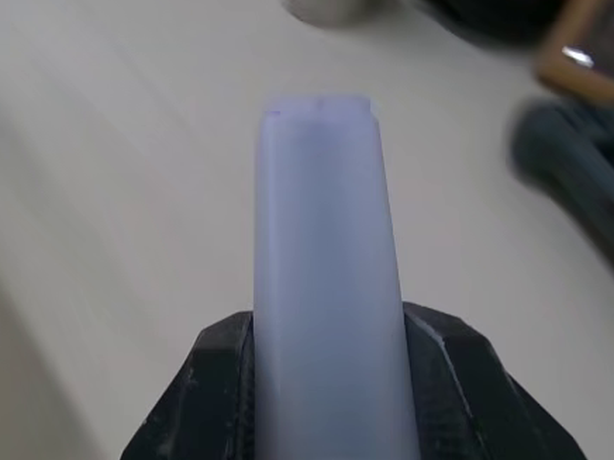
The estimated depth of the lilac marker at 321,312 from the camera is 3.4 in.
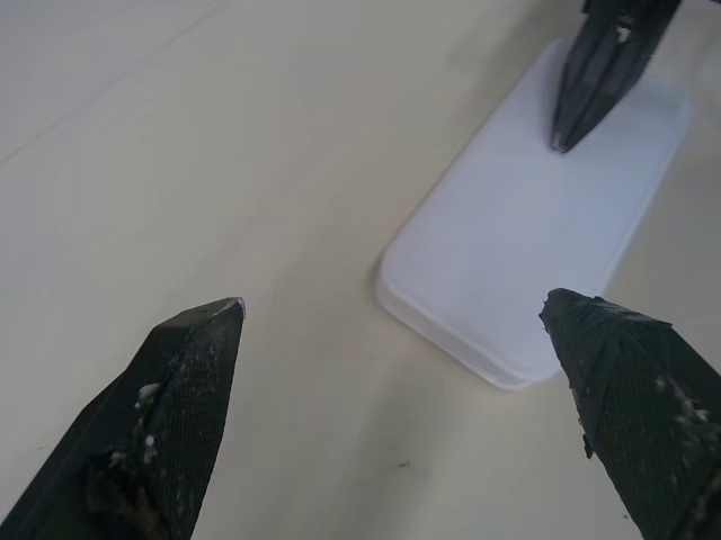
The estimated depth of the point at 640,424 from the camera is 2.7 in.
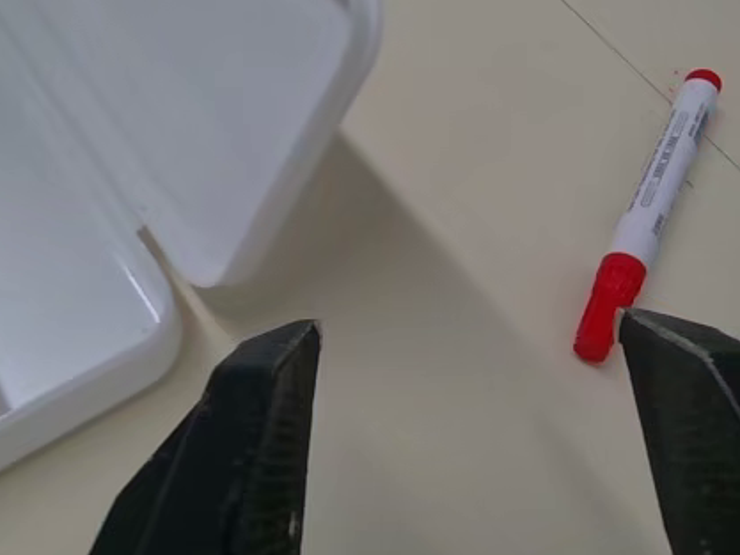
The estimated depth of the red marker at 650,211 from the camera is 8.5 in.
